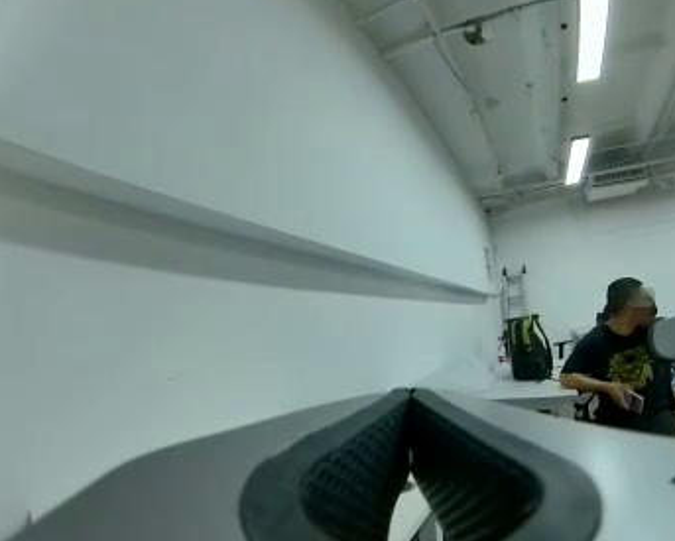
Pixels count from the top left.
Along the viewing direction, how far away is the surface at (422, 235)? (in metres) 1.96
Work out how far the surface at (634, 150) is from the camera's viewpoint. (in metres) 2.71
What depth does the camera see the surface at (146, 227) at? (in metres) 0.77
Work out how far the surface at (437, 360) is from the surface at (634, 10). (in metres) 3.42
